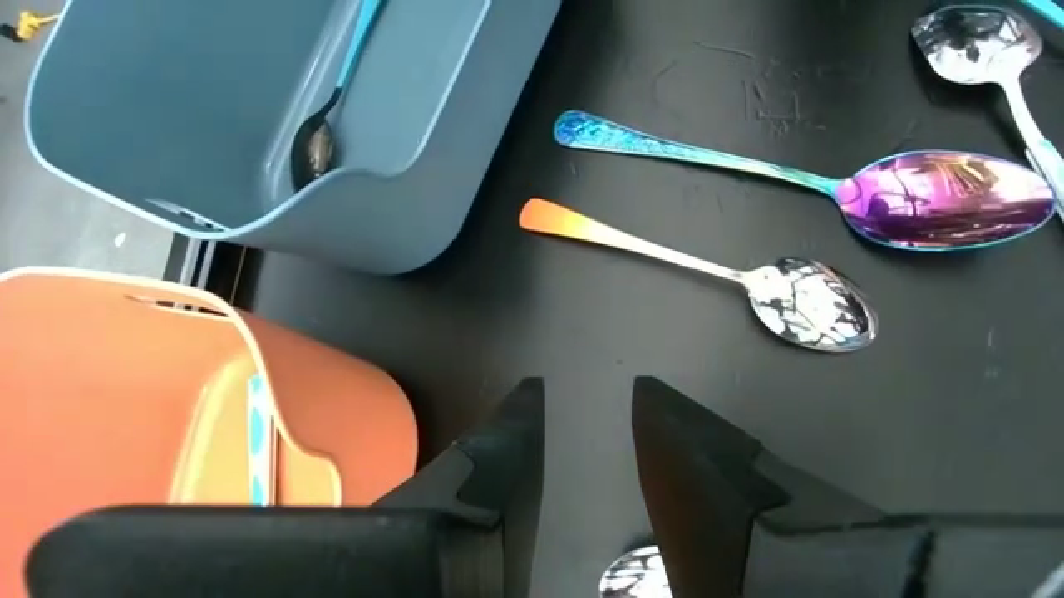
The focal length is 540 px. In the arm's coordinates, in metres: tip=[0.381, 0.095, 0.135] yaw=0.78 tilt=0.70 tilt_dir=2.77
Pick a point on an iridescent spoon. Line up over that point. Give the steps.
Iridescent spoon: at (948, 198)
Going straight down, the gripper lands at: (665, 430)
Offset right in the picture ≈ 0.111 m
Offset up in the picture ≈ 0.080 m
Picture right, in the arm's axes = (cos(yaw), sin(yaw)) = (cos(0.78), sin(0.78)) = (0.711, 0.703)
Picture up, in the arm's axes = (-sin(yaw), cos(yaw)) = (-0.703, 0.711)
Move = offset right × picture right + offset up × picture up = 0.111 × (0.711, 0.703) + 0.080 × (-0.703, 0.711) = (0.023, 0.135) m
New position = tip + move = (0.381, 0.095) + (0.023, 0.135) = (0.404, 0.230) m
Distance to move = √(0.023² + 0.135²) = 0.137 m
Lined up to begin with (within 0.02 m)? 0.137 ≥ 0.02, so no
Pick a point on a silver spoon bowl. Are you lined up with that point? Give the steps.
Silver spoon bowl: at (632, 572)
Going straight down, the gripper lands at: (665, 430)
Offset right in the picture ≈ -0.015 m
Offset up in the picture ≈ -0.056 m
Picture right, in the arm's axes = (cos(yaw), sin(yaw)) = (cos(0.78), sin(0.78)) = (0.711, 0.703)
Picture up, in the arm's axes = (-sin(yaw), cos(yaw)) = (-0.703, 0.711)
Move = offset right × picture right + offset up × picture up = -0.015 × (0.711, 0.703) + (-0.056) × (-0.703, 0.711) = (0.029, -0.050) m
New position = tip + move = (0.381, 0.095) + (0.029, -0.050) = (0.410, 0.045) m
Distance to move = √(0.029² + (-0.050)²) = 0.058 m
Lined up (within 0.02 m)? 0.058 ≥ 0.02, so no
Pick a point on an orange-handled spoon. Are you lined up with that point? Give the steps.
Orange-handled spoon: at (699, 264)
Going straight down, the gripper lands at: (665, 430)
Offset right in the picture ≈ 0.020 m
Offset up in the picture ≈ 0.072 m
Picture right, in the arm's axes = (cos(yaw), sin(yaw)) = (cos(0.78), sin(0.78)) = (0.711, 0.703)
Picture up, in the arm's axes = (-sin(yaw), cos(yaw)) = (-0.703, 0.711)
Move = offset right × picture right + offset up × picture up = 0.020 × (0.711, 0.703) + 0.072 × (-0.703, 0.711) = (-0.036, 0.065) m
New position = tip + move = (0.381, 0.095) + (-0.036, 0.065) = (0.345, 0.160) m
Distance to move = √((-0.036)² + 0.065²) = 0.074 m
Lined up (within 0.02 m)? 0.074 ≥ 0.02, so no
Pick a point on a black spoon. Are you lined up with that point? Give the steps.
Black spoon: at (316, 150)
Going straight down, the gripper lands at: (665, 430)
Offset right in the picture ≈ -0.195 m
Offset up in the picture ≈ 0.169 m
Picture right, in the arm's axes = (cos(yaw), sin(yaw)) = (cos(0.78), sin(0.78)) = (0.711, 0.703)
Picture up, in the arm's axes = (-sin(yaw), cos(yaw)) = (-0.703, 0.711)
Move = offset right × picture right + offset up × picture up = -0.195 × (0.711, 0.703) + 0.169 × (-0.703, 0.711) = (-0.257, -0.017) m
New position = tip + move = (0.381, 0.095) + (-0.257, -0.017) = (0.124, 0.078) m
Distance to move = √((-0.257)² + (-0.017)²) = 0.258 m
Lined up (within 0.02 m)? 0.258 ≥ 0.02, so no
